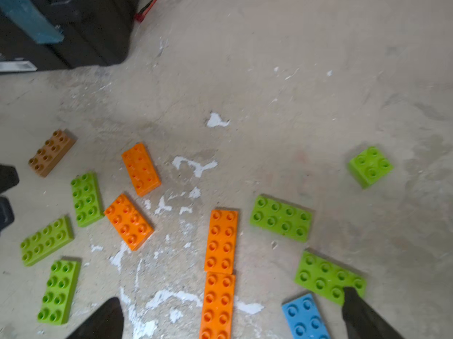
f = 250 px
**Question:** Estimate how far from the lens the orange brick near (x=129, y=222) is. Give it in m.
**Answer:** 0.300 meters

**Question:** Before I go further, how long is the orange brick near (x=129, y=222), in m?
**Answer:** 0.065 meters

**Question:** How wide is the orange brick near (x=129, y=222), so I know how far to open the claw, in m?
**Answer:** 0.033 meters

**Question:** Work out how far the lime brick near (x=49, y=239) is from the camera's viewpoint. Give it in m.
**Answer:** 0.310 meters

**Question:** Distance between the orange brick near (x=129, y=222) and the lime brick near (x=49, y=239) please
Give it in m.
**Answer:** 0.108 meters

